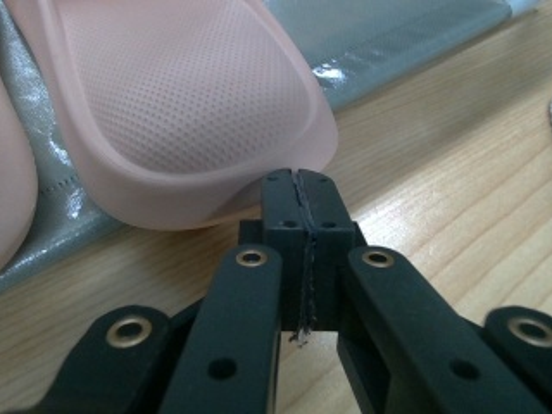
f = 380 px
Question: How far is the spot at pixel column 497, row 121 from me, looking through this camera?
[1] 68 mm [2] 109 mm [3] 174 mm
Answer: [3]

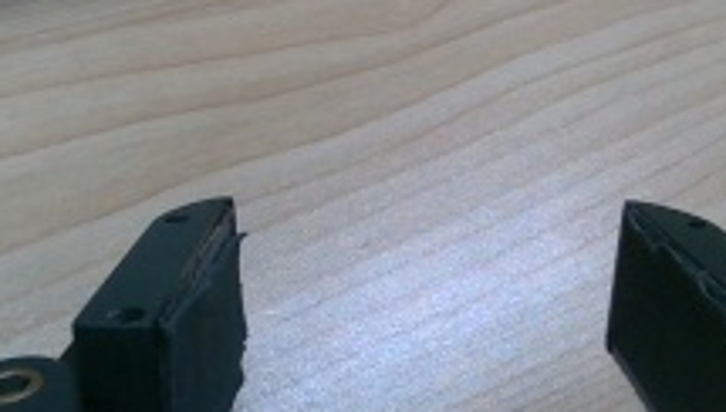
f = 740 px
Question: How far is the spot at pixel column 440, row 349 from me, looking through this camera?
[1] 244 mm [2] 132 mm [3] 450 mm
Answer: [2]

